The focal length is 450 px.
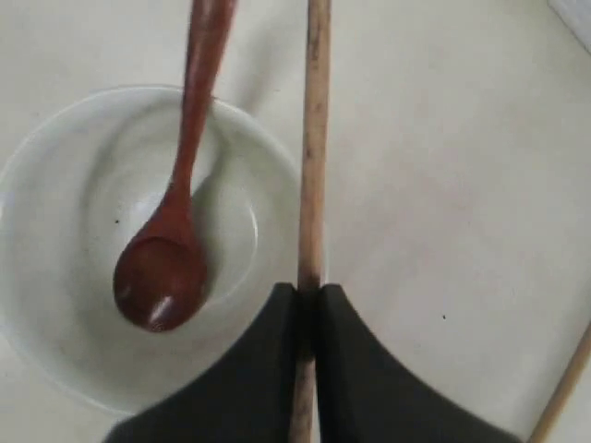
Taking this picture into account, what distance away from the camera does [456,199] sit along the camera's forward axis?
232 millimetres

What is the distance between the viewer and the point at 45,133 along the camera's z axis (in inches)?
6.95

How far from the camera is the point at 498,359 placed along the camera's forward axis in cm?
24.1

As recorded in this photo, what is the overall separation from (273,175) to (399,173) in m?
0.073

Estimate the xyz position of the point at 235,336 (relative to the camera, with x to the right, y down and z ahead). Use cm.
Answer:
(-2.8, 6.4, 21.8)

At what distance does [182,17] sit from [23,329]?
15.2cm

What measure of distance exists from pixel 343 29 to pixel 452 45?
0.054 metres

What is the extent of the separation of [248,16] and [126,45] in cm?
6.0

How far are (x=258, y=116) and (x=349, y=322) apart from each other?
0.149 meters

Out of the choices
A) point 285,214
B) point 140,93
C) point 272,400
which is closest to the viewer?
point 272,400

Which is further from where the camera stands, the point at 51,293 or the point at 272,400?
the point at 51,293

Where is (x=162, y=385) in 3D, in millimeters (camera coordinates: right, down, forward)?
(-57, 79, 197)

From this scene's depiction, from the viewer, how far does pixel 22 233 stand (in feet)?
0.605

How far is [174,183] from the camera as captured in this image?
186 mm

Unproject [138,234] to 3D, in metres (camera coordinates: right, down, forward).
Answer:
(-0.071, 0.015, 0.206)

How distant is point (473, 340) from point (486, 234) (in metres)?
0.056

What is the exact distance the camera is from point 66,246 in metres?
0.205

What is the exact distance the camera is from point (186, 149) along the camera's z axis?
17.7 cm

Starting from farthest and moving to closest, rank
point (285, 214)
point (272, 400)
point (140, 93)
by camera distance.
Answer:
point (285, 214)
point (140, 93)
point (272, 400)

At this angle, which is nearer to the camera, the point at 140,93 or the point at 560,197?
the point at 140,93

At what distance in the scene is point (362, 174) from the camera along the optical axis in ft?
0.752

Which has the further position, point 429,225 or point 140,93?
point 429,225

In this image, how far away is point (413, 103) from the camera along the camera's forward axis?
0.745 ft
